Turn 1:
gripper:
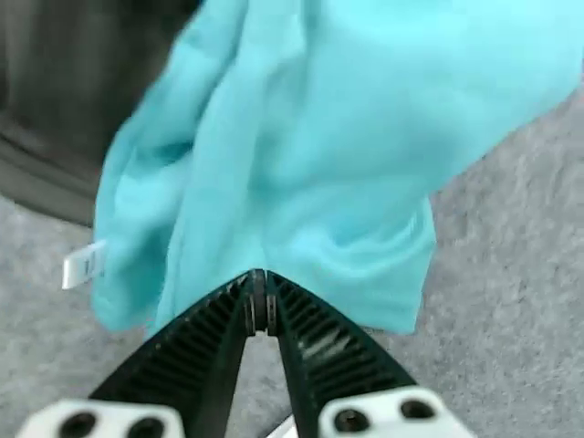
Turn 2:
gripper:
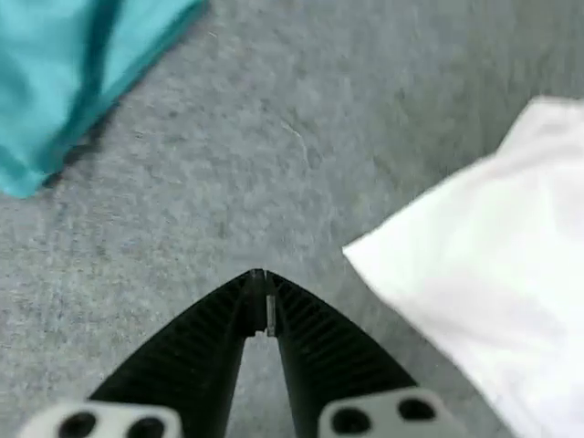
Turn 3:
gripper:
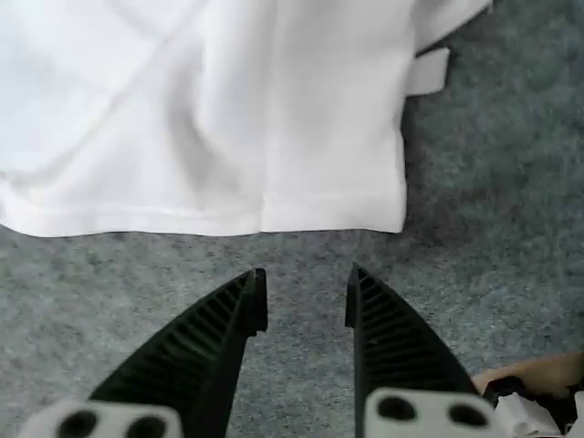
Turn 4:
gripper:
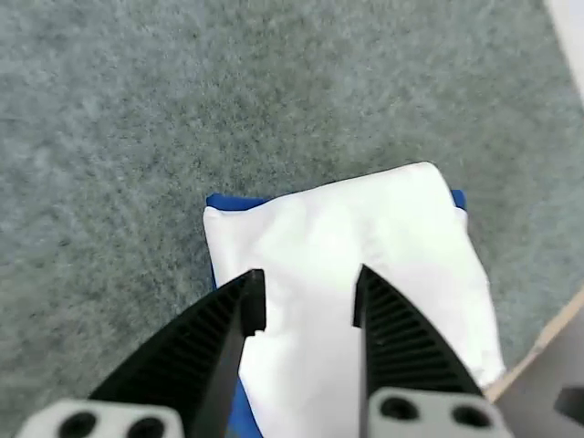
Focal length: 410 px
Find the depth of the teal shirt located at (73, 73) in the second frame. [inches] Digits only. 7.8
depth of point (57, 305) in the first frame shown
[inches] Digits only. 6.9
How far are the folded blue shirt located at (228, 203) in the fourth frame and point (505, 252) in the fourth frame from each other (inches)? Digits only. 9.8
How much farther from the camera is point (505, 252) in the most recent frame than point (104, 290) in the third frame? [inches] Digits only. 5.9
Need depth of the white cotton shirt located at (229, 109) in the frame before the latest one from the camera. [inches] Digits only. 6.5
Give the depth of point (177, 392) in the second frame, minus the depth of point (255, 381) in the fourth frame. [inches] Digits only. -5.8
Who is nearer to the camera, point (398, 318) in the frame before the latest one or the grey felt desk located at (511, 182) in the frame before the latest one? point (398, 318) in the frame before the latest one
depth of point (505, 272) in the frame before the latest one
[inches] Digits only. 8.0
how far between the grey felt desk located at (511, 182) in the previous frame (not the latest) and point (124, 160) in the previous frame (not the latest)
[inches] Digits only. 6.5
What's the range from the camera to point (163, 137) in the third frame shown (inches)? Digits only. 6.6
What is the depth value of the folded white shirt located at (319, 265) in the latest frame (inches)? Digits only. 9.9
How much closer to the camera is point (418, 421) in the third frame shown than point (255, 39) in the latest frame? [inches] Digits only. 8.3
